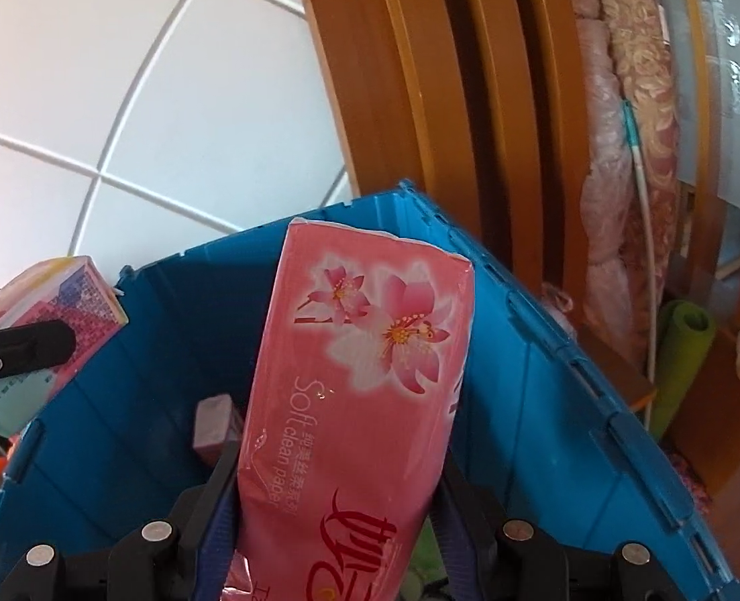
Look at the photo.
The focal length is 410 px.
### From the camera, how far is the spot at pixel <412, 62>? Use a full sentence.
Seen from the camera, the spot at pixel <412, 62> lies at a depth of 22.4 inches.

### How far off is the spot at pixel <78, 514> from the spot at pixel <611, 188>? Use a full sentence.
A straight line from the spot at pixel <611, 188> to the spot at pixel <78, 514> would be 40.1 inches long.

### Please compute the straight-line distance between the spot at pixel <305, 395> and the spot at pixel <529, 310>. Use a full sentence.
In the real scene, the spot at pixel <305, 395> and the spot at pixel <529, 310> are separated by 7.7 inches, point to point.

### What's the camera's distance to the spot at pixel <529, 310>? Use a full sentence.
The camera sees the spot at pixel <529, 310> at a depth of 9.8 inches.

